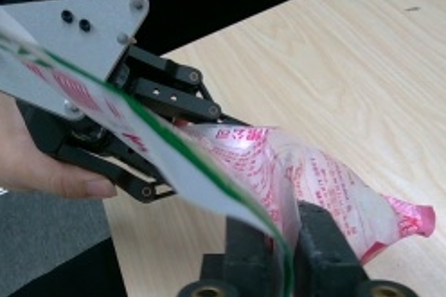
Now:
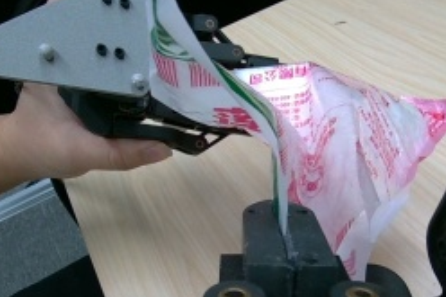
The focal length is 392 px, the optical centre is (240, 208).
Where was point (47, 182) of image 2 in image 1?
hidden
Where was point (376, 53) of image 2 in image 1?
out of view
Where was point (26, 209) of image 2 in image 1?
hidden
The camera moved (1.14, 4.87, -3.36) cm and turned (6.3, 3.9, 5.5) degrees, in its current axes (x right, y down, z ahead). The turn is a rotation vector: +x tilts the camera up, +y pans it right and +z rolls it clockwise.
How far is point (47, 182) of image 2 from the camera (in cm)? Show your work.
Same point in image 1: hidden, so can't triangulate
Depth by eye ~ 133.5 cm
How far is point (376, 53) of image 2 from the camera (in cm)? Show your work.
Same point in image 1: out of view, so can't triangulate
Depth by eye ~ 43.7 cm
